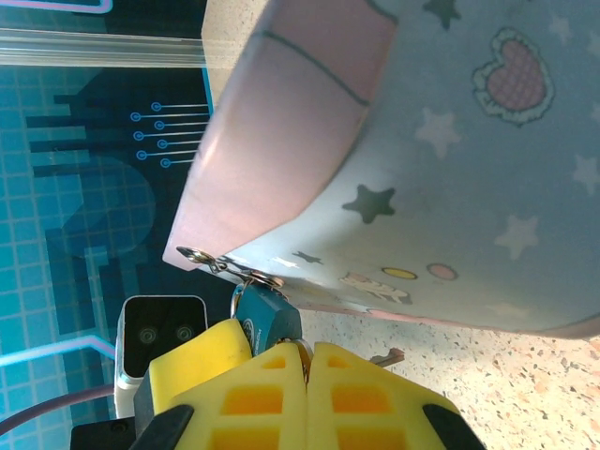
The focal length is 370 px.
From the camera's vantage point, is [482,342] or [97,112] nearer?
[482,342]

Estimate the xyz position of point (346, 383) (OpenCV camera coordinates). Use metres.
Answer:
(0.009, 0.030, 0.071)

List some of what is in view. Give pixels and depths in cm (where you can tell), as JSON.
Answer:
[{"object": "tin box", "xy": [469, 187]}, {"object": "key", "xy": [303, 351], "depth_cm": 8.6}, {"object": "padlock", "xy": [267, 323], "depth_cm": 9.9}]

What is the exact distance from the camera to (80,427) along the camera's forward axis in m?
0.143

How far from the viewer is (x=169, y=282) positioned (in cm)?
65.8

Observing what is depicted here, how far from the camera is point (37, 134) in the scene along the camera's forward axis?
61.1 centimetres

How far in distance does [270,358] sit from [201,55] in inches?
29.52

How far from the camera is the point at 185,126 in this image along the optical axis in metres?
0.704

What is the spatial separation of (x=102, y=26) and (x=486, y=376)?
74.6 cm

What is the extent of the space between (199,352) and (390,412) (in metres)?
0.066

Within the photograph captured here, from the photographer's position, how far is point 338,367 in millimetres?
79

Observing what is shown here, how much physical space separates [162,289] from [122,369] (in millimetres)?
515

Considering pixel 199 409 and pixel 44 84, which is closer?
pixel 199 409

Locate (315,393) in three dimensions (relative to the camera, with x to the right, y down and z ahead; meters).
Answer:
(0.003, 0.030, 0.067)

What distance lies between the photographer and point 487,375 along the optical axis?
6.75 inches

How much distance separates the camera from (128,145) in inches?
26.08

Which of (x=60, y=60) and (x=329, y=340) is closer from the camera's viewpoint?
(x=329, y=340)

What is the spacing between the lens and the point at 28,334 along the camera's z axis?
1.872 ft
